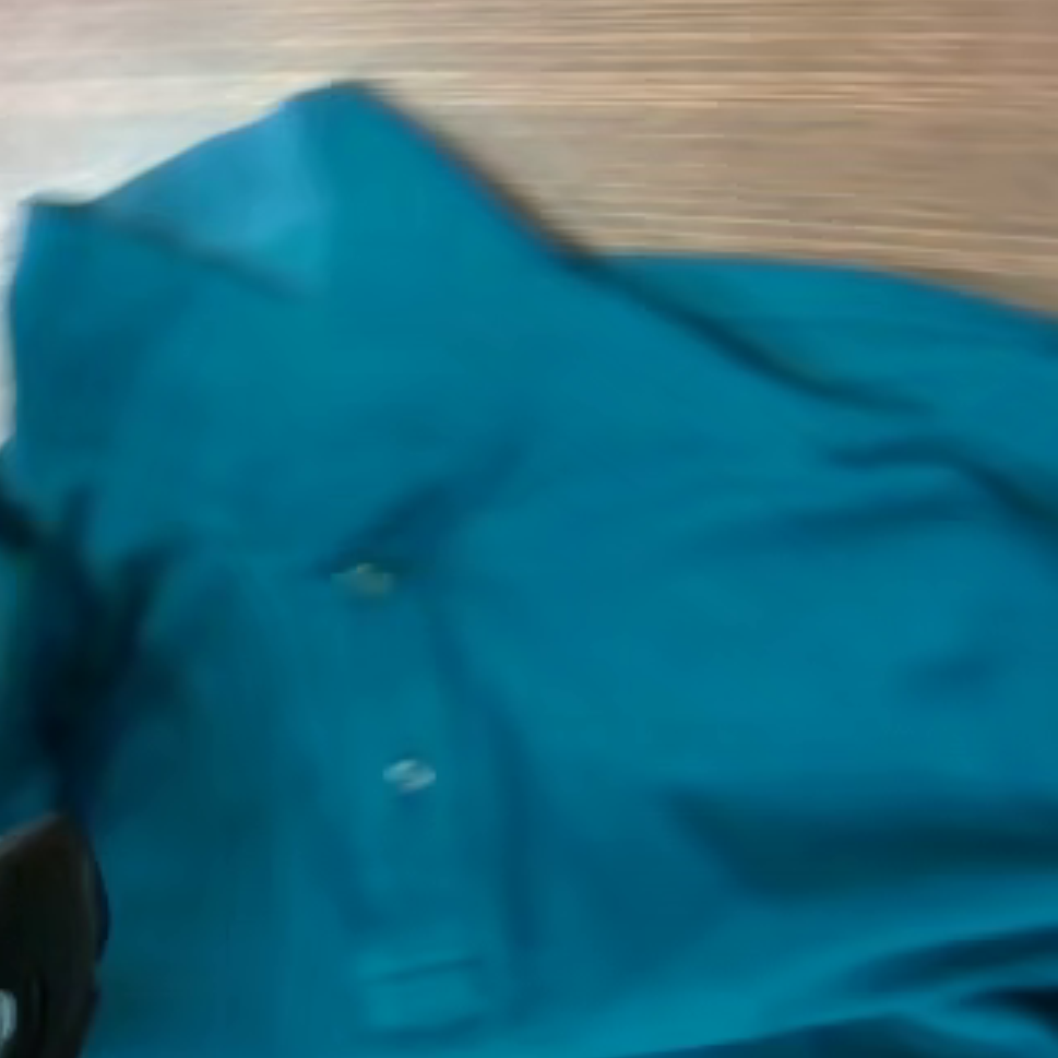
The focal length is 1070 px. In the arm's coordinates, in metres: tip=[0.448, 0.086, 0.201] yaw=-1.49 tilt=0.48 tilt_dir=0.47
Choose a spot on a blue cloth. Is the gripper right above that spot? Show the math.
Blue cloth: at (633, 627)
Spot straight below the gripper: (783, 618)
Offset right in the image ≈ -0.044 m
Offset up in the image ≈ -0.005 m
Image right, in the arm's axes = (cos(yaw), sin(yaw)) = (cos(-1.49), sin(-1.49)) = (0.081, -0.997)
Image up, in the arm's axes = (-sin(yaw), cos(yaw)) = (0.997, 0.081)
Move = offset right × image right + offset up × image up = -0.044 × (0.081, -0.997) + (-0.005) × (0.997, 0.081) = (-0.009, 0.043) m
Target = tip + move = (0.448, 0.086) + (-0.009, 0.043) = (0.439, 0.129) m
Length of the move = √((-0.009)² + 0.043²) = 0.044 m
Lined up (within 0.02 m)? 0.044 ≥ 0.02, so no
